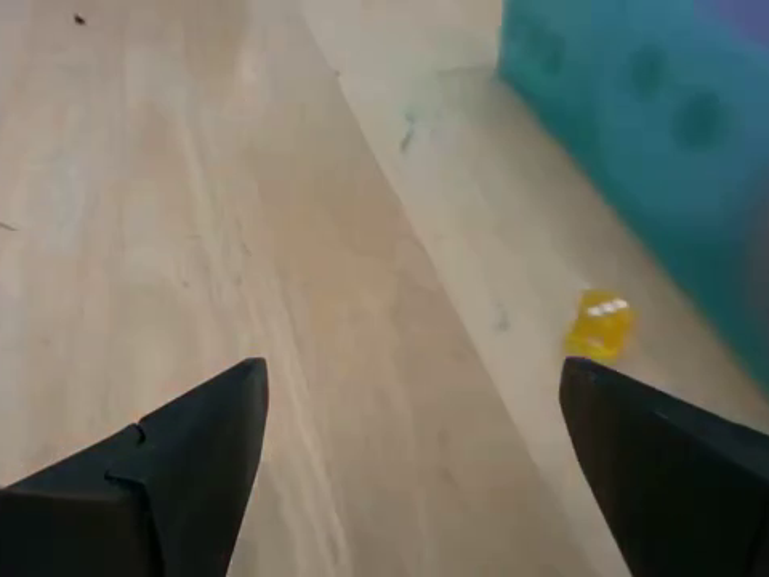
Along the approach direction, how far is the small yellow translucent die past the fingertips? Approx. 1.3 in
how far left or right do the fingers have to go to be in line with the small yellow translucent die 2.1 in to the right
